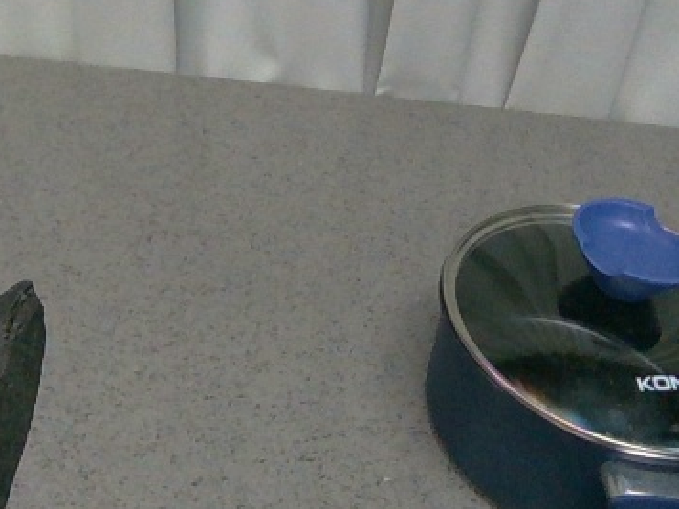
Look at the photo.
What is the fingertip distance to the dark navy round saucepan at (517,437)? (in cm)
27.8
